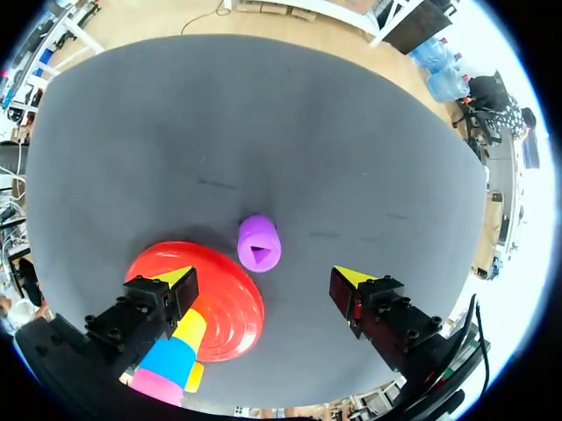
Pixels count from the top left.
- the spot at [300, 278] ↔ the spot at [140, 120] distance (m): 0.249
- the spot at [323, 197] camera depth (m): 0.180
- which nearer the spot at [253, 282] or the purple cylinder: purple cylinder
